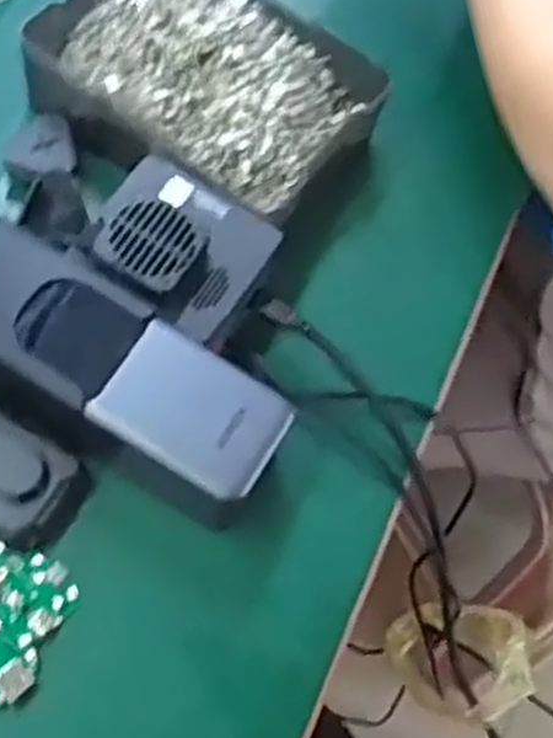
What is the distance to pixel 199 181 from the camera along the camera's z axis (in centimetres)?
45.4

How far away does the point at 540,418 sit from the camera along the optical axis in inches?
26.45

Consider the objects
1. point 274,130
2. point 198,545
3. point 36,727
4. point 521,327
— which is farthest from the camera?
point 521,327

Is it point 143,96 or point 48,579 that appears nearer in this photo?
point 48,579

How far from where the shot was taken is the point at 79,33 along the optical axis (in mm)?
494

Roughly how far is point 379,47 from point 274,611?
1.055 feet

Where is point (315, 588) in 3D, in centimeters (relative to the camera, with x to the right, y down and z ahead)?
(1.7, 9.8, 41.9)

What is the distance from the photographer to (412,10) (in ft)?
1.852

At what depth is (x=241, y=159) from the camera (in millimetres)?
477

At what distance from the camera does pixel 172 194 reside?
0.446 meters

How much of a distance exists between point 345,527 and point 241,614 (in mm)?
64

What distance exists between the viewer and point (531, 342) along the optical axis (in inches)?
25.31

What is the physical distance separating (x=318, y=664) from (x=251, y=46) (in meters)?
0.309

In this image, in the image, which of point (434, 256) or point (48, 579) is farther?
point (434, 256)

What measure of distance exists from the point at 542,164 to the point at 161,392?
0.753 ft

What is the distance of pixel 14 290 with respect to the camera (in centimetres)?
40.0

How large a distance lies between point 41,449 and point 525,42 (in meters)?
0.297

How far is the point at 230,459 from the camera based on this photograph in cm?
39.1

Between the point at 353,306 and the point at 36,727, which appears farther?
the point at 353,306

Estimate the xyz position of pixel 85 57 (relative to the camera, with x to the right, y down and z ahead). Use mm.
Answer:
(-97, -157, 488)

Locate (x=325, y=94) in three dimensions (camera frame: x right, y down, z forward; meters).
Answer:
(0.025, -0.144, 0.518)

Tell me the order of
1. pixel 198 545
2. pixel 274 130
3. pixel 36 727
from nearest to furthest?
pixel 36 727, pixel 198 545, pixel 274 130

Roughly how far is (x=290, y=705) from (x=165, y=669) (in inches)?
2.20
